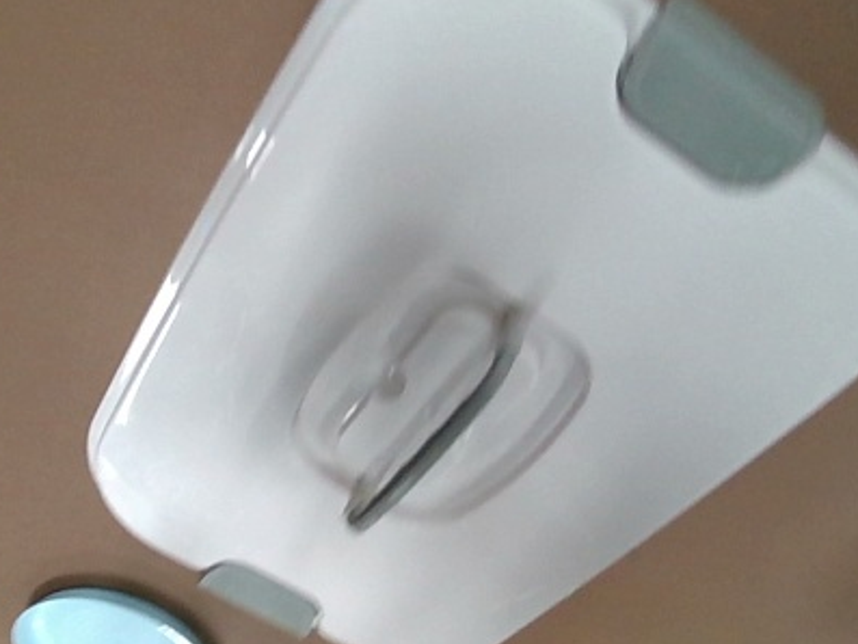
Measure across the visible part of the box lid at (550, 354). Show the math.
Actual size: about 23.6 cm
Edges: (225, 170), (744, 464)
Size in pixels = sqrt((744 - 225)^2 + (464 - 170)^2) = 596 px
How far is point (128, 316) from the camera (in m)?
0.53
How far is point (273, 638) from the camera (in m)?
0.71
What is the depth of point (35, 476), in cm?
63.8
